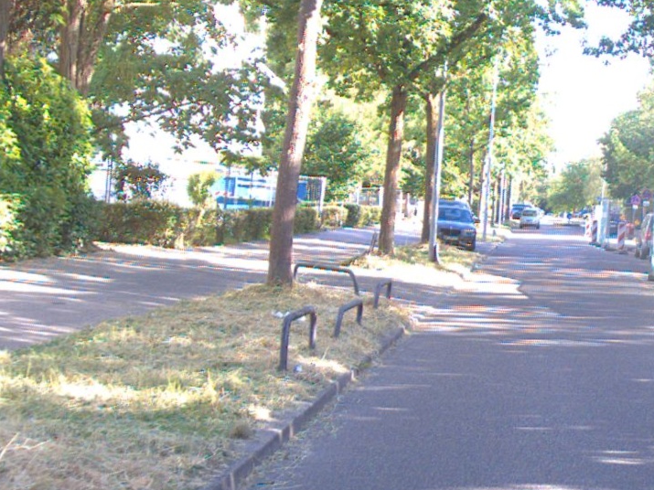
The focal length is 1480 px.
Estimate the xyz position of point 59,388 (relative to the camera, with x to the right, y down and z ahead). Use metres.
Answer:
(-1.79, 0.92, 10.26)

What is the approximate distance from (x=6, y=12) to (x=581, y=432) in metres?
16.3

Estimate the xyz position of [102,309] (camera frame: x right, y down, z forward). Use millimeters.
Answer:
(-2512, 694, 17122)

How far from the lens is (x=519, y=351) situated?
52.5ft

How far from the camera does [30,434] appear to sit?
8167 mm

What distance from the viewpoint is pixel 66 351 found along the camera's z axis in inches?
482

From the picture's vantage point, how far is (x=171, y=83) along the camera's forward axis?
38121 mm

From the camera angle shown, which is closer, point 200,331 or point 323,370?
point 323,370

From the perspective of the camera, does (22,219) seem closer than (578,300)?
Yes

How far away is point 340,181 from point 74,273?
4761cm

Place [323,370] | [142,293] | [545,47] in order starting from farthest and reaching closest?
1. [545,47]
2. [142,293]
3. [323,370]

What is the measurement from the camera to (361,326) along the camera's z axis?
52.5ft

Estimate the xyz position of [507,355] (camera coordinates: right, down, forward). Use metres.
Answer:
(1.93, 1.12, 15.76)

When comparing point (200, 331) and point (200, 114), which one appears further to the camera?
point (200, 114)

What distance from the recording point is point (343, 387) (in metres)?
12.3

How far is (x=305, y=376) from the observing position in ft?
38.6

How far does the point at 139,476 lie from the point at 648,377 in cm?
737

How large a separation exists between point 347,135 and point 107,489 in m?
60.6

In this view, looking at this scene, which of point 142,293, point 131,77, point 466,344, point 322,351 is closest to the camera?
point 322,351

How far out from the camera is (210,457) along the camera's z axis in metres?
8.02

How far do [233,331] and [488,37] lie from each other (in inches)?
950

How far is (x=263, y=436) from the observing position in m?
9.17

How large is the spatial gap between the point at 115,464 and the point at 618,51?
29.7 metres
